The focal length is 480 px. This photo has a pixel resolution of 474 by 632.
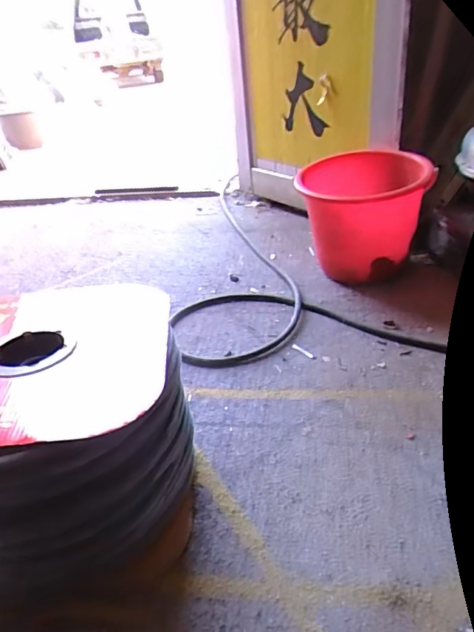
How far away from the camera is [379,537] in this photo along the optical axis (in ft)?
1.572

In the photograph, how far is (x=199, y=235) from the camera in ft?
3.850

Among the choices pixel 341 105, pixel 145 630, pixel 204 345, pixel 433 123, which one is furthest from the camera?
pixel 433 123

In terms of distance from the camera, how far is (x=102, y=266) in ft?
3.518

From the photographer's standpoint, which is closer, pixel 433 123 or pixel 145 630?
pixel 145 630

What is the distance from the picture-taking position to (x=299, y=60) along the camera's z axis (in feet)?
3.069

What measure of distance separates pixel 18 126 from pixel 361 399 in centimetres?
241.3

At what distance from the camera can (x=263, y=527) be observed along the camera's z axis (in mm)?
505

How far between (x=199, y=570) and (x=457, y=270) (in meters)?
0.673

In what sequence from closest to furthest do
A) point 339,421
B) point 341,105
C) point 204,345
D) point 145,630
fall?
point 145,630 → point 339,421 → point 204,345 → point 341,105

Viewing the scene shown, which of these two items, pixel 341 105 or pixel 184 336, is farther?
pixel 341 105

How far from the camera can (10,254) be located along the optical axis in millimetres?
1218

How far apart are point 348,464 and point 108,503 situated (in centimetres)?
28.1

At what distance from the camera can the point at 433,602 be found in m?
0.419

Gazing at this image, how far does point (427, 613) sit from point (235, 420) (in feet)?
1.005

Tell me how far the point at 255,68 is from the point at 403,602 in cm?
101.1

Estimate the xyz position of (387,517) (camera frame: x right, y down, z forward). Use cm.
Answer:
(15.5, 20.7, 49.8)

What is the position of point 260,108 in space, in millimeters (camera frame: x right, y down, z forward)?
(55, -480, 1118)

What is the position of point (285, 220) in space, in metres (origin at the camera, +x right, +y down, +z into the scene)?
(0.119, -0.236, 1.197)

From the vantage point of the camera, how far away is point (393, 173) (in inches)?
32.63

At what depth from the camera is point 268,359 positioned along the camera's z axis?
744 mm

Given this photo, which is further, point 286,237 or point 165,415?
point 286,237

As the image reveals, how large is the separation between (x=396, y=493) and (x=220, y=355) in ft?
1.118
